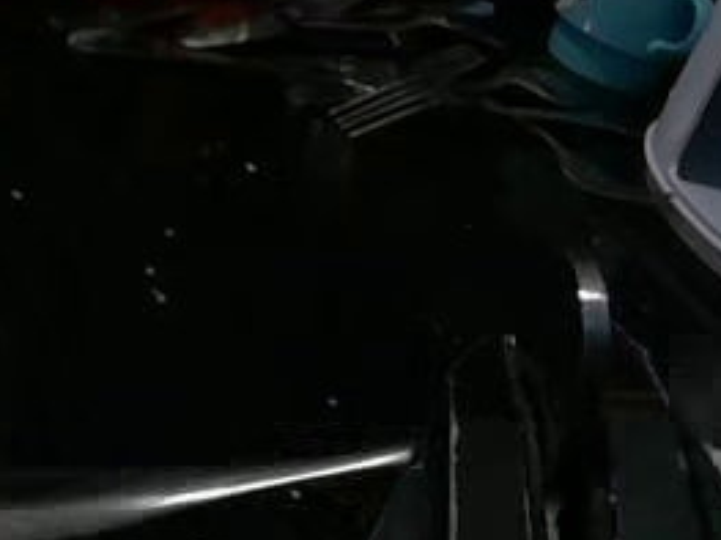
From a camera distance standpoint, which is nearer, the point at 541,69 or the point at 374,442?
the point at 374,442

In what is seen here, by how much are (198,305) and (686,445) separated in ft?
0.882

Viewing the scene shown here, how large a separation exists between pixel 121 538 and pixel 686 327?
0.254m

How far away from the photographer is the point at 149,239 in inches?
14.27

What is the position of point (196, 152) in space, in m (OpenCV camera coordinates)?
(-0.061, -0.045, 0.418)

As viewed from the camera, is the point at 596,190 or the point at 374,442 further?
the point at 596,190

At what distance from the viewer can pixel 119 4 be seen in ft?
1.649

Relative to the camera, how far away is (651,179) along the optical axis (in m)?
0.518

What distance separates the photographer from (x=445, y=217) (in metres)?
0.440

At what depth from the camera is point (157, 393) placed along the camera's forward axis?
0.306 meters

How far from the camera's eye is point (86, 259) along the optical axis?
0.344m

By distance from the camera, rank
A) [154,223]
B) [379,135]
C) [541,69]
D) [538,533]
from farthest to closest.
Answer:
1. [541,69]
2. [379,135]
3. [154,223]
4. [538,533]

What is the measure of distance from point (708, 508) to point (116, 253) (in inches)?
11.42

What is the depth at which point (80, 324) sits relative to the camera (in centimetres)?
31.9

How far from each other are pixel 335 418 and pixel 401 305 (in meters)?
0.068

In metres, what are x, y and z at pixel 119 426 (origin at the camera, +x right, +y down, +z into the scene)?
(-0.061, 0.039, 0.292)

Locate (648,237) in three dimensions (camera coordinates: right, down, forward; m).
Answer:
(0.129, -0.016, 0.489)

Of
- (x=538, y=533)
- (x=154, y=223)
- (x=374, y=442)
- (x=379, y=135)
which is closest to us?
(x=538, y=533)

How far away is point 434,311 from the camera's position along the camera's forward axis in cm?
38.5

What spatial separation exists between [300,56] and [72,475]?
284mm

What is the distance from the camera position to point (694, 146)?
503mm

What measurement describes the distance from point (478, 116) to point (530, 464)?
449mm

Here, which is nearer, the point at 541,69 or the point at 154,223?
the point at 154,223
